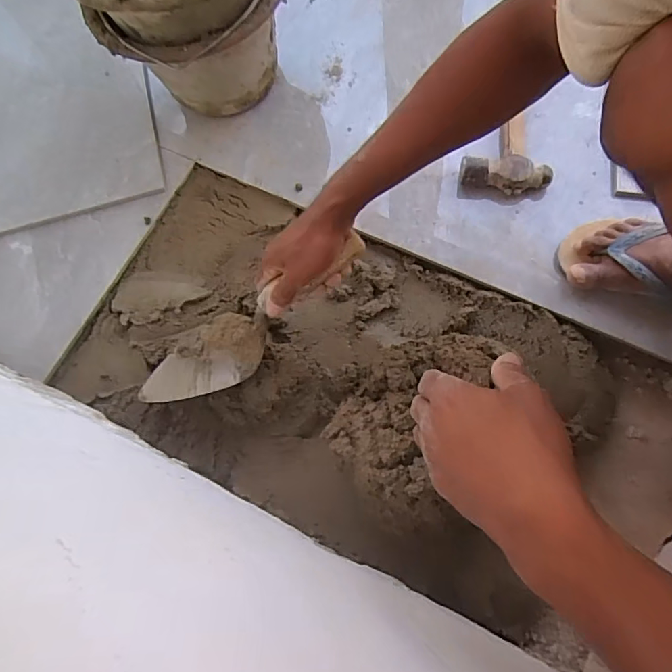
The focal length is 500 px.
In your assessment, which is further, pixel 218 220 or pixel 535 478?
pixel 218 220

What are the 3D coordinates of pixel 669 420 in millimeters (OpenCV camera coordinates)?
(412, 103, 598)

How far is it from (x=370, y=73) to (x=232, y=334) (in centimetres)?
43.9

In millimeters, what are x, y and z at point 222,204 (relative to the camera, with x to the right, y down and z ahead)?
(-158, -186, 715)

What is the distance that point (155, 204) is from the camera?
71.2 centimetres

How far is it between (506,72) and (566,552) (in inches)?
14.02

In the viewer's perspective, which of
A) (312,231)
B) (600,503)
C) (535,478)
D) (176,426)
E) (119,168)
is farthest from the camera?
(119,168)

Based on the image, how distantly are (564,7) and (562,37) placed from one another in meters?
0.018

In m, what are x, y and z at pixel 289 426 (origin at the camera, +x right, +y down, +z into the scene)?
(-0.054, 0.106, 0.613)

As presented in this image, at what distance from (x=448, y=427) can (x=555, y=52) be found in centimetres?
31.7

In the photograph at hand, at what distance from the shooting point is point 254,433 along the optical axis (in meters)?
0.624

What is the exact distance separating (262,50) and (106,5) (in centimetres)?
20.4

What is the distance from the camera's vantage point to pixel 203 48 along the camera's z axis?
1.862 feet

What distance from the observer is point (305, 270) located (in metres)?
0.485

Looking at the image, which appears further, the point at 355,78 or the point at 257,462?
the point at 355,78

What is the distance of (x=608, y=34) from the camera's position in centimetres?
27.2

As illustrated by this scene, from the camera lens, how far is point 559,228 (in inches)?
24.82

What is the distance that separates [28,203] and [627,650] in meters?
0.817

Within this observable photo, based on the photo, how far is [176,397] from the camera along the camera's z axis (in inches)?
22.33

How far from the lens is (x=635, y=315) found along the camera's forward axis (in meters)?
0.590

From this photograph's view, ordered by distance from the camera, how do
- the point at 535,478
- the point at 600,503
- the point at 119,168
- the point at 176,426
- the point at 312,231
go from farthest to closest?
1. the point at 119,168
2. the point at 176,426
3. the point at 600,503
4. the point at 312,231
5. the point at 535,478

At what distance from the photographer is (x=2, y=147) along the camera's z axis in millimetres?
757

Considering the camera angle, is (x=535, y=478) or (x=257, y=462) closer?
(x=535, y=478)
